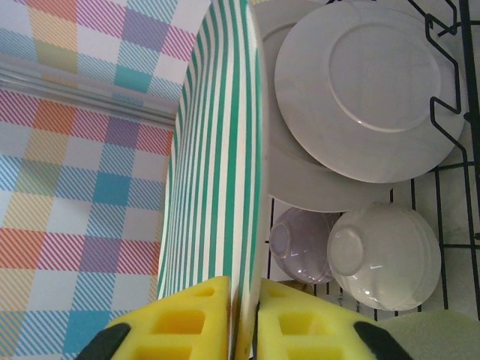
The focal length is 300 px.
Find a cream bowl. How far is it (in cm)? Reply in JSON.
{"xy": [382, 259], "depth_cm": 26.6}
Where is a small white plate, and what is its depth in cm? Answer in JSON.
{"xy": [367, 82], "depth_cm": 27.1}
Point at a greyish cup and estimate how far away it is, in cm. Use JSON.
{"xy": [296, 244], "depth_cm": 37.3}
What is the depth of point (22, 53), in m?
0.699
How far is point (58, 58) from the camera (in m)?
0.709
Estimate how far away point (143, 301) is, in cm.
75.0
